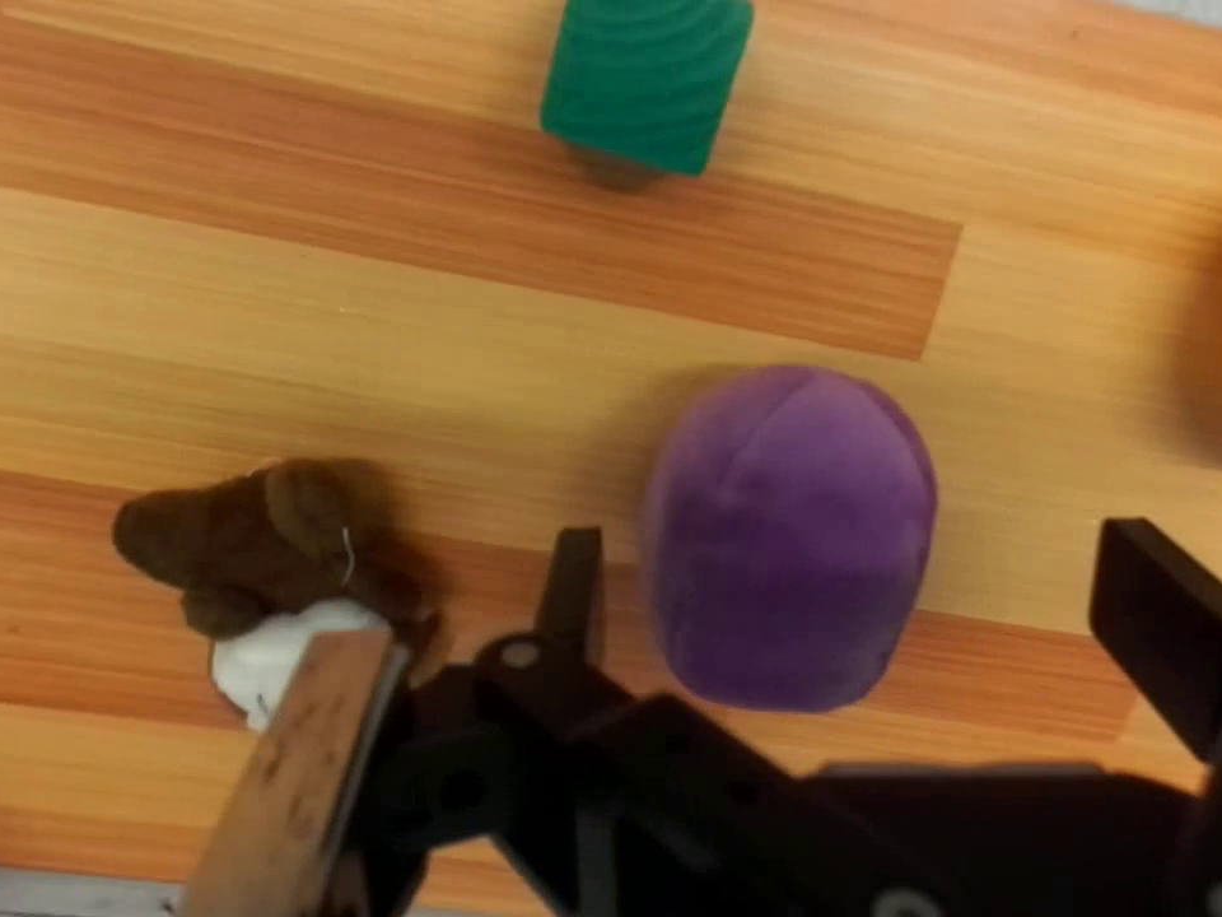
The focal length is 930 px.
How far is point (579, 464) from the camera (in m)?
0.217
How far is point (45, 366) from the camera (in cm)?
19.9
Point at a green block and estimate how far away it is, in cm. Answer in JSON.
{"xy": [647, 82], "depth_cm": 15.6}
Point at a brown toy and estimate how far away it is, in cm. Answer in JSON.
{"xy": [255, 545], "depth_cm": 19.1}
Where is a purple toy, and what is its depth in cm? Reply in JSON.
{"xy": [789, 541], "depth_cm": 17.3}
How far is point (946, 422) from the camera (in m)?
0.221
